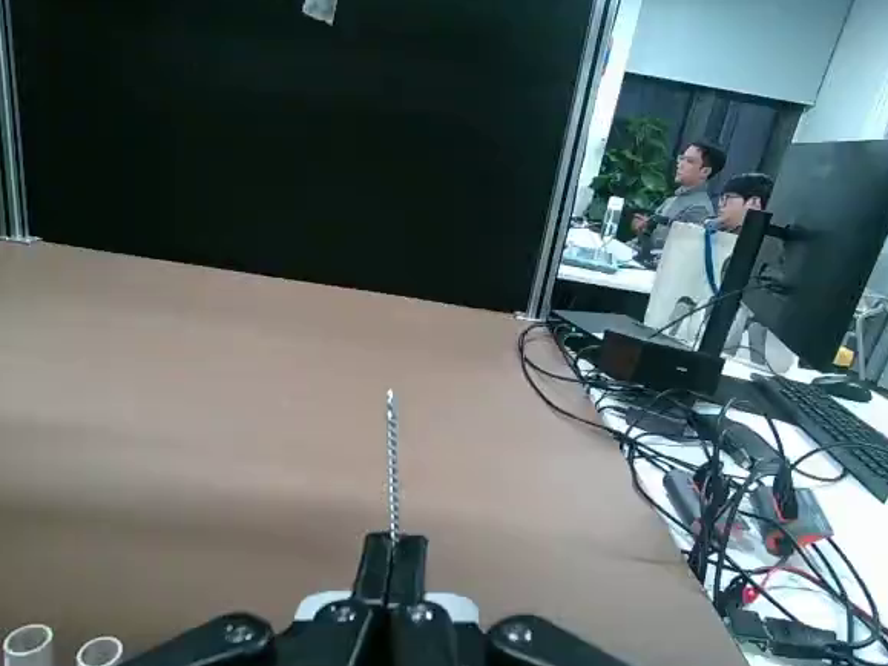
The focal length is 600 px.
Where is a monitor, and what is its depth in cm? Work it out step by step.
Location: (839, 192)
Endpoints: (777, 334), (860, 141)
Apparent span = sqrt((860 - 777)^2 + (334 - 141)^2) = 210 px
Actual span: about 30.0 cm
Depth = focal length * actual span / apparent span = 600 * 30.0 / 210 = 85.7 cm
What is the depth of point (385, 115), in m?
1.195
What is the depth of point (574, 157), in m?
1.216
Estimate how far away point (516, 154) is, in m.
1.216
